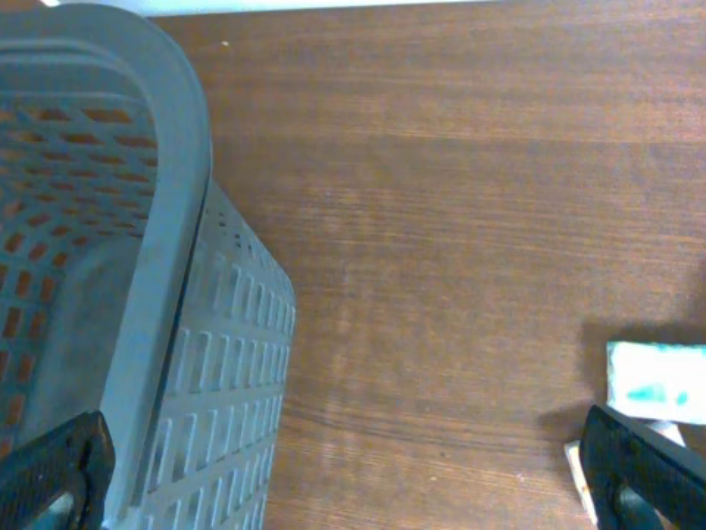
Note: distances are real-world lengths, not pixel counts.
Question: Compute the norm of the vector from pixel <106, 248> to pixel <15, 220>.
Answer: 3.3 inches

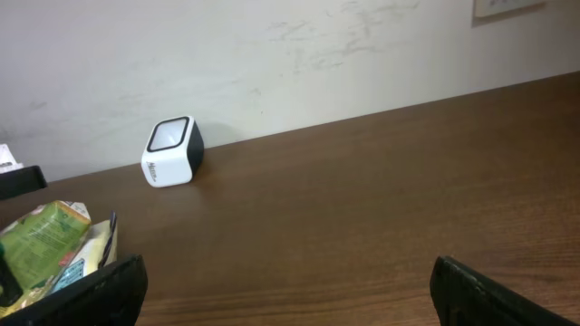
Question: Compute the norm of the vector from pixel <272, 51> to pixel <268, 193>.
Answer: 10.9 inches

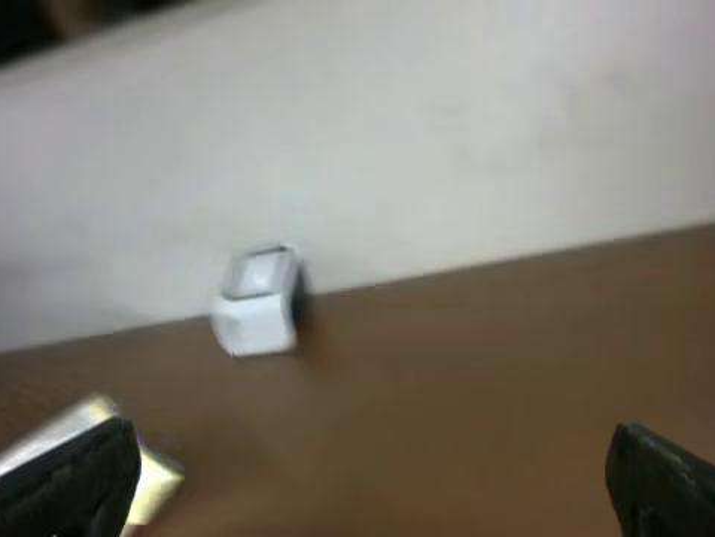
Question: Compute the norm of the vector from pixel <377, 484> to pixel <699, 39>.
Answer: 21.1 inches

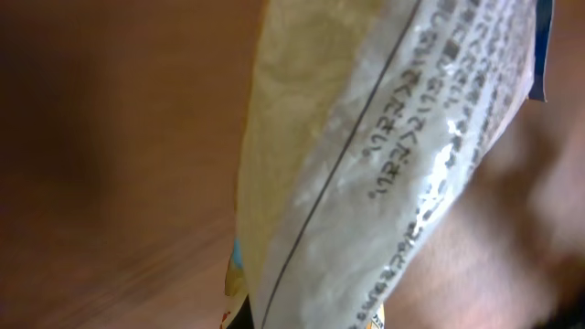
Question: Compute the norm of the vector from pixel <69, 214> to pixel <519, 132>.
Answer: 18.6 inches

